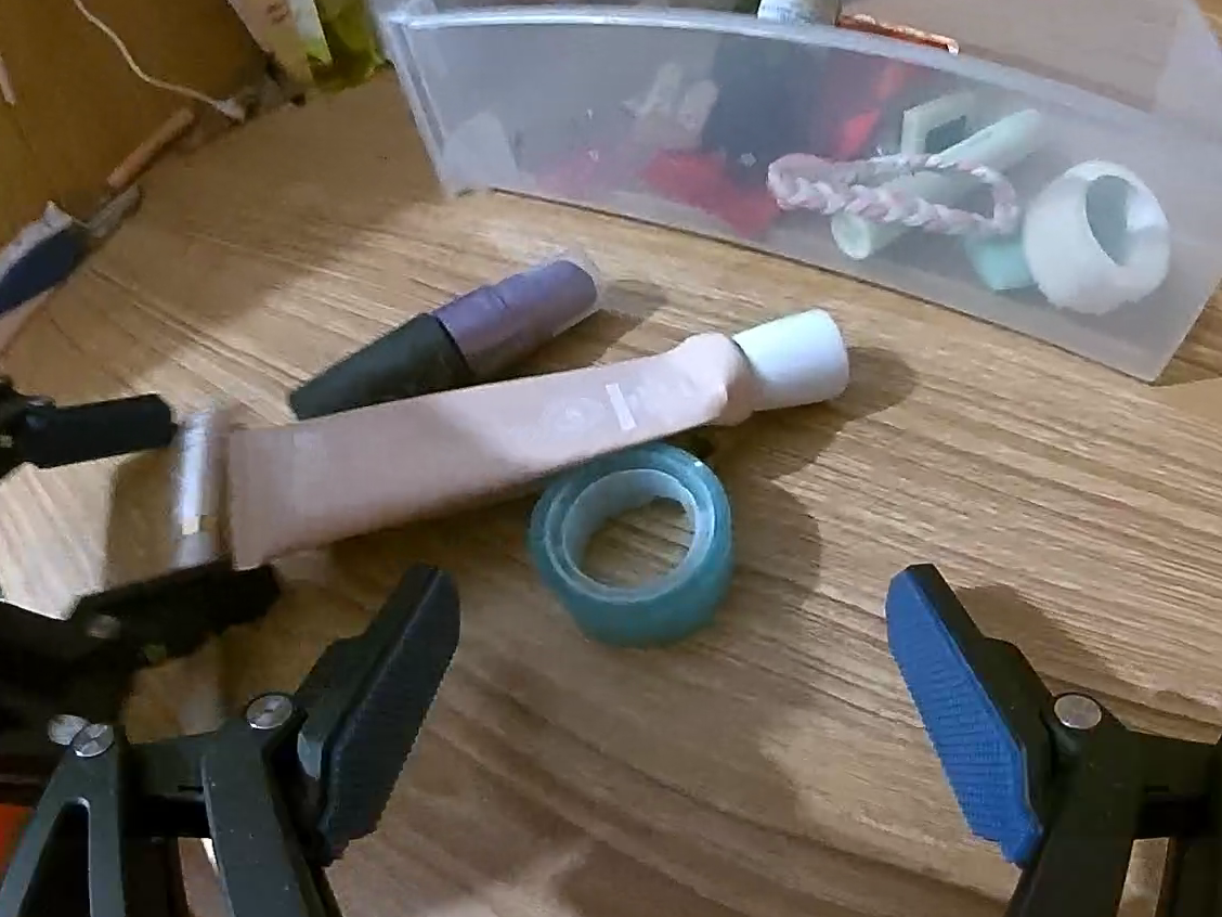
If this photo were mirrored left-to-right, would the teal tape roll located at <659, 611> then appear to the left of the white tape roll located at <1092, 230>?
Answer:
No.
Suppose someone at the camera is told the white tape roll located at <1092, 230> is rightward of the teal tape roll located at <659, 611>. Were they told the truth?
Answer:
Yes.
